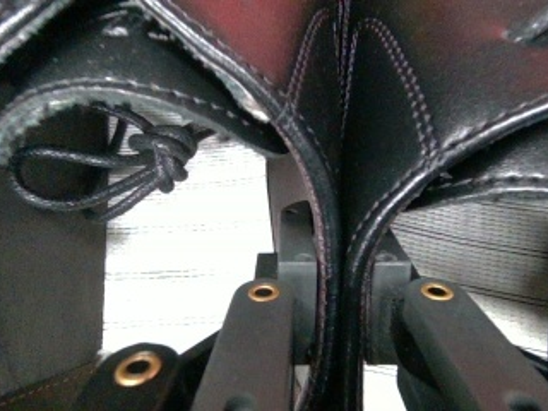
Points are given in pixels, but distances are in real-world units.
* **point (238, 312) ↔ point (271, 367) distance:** 1.5 cm
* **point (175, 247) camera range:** 24.1 cm
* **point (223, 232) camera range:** 23.9 cm
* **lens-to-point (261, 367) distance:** 5.5 cm
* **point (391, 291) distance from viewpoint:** 7.9 cm
